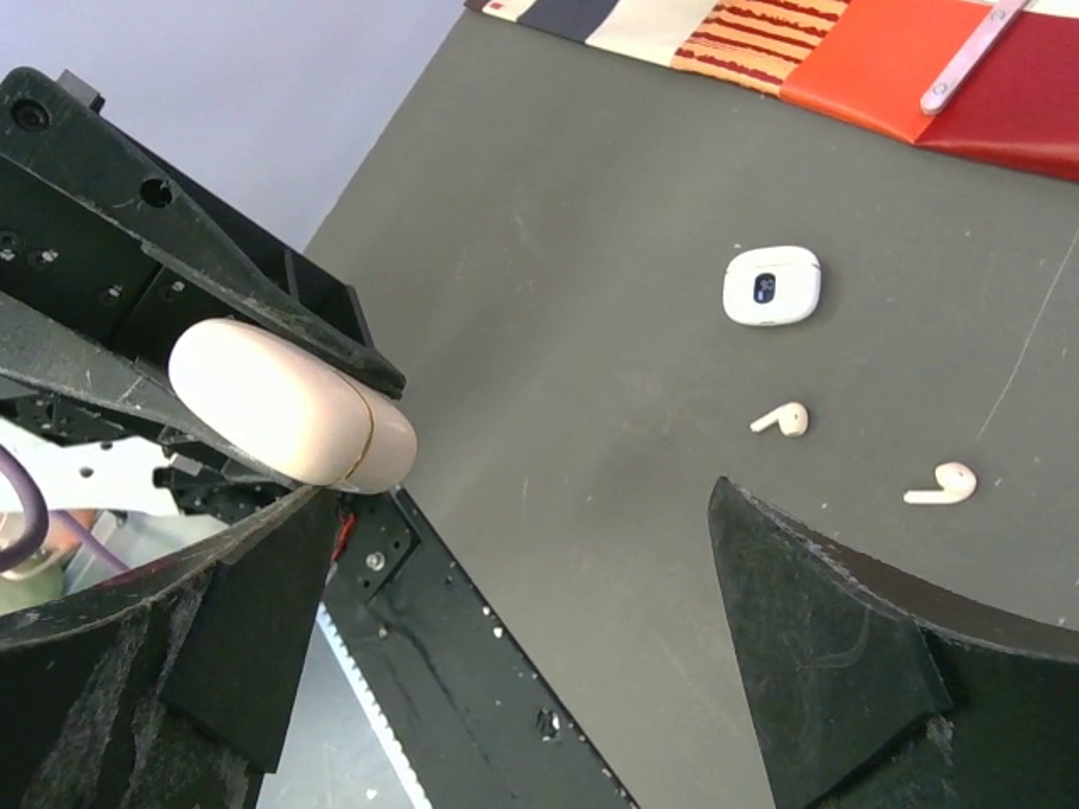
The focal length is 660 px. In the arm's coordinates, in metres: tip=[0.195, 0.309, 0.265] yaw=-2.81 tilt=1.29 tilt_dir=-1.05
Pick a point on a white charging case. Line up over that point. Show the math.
White charging case: at (769, 282)
Spot straight below the gripper: (780, 590)
Gap right in the picture ≈ 0.021 m
Gap up in the picture ≈ 0.165 m
Picture right, in the arm's axes = (cos(yaw), sin(yaw)) = (cos(-2.81), sin(-2.81)) = (-0.946, -0.326)
Picture up, in the arm's axes = (-sin(yaw), cos(yaw)) = (0.326, -0.946)
Move = gap right × picture right + gap up × picture up = 0.021 × (-0.946, -0.326) + 0.165 × (0.326, -0.946) = (0.034, -0.163) m
New position = tip + move = (0.195, 0.309) + (0.034, -0.163) = (0.229, 0.146) m
Length of the move = √(0.034² + (-0.163)²) = 0.167 m
Lined up already (within 0.02 m)? 0.167 ≥ 0.02, so no
